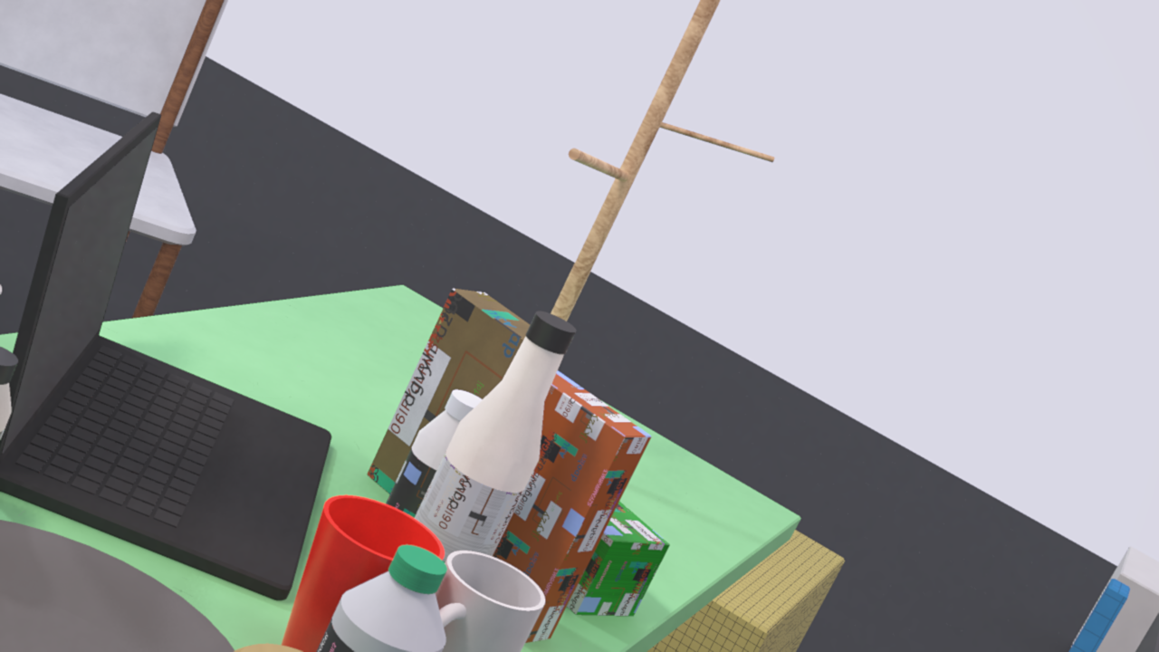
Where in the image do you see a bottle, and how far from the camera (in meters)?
(496, 447), 1.171 meters

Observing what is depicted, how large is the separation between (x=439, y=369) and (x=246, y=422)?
6.17 inches

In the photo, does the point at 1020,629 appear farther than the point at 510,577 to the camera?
Yes

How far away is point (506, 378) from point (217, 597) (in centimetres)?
23.7

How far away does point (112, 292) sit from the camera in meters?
3.634

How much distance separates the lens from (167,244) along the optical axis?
2.631 m

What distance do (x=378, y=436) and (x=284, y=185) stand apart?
3.690 metres

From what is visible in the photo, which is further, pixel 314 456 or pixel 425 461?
pixel 314 456

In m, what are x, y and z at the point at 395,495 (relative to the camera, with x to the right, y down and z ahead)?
(-0.136, 0.126, 1.294)

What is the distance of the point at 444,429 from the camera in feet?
4.193

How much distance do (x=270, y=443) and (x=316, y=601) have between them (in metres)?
0.323

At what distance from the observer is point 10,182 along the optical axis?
98.89 inches

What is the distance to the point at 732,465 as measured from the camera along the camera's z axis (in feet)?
14.714

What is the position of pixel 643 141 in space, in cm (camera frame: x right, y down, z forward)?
(5.8, -16.7, 158.6)

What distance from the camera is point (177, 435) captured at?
50.81 inches

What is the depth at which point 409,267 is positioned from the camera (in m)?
4.873

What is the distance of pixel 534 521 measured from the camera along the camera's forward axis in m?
1.253

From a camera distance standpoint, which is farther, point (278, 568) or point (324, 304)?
point (324, 304)
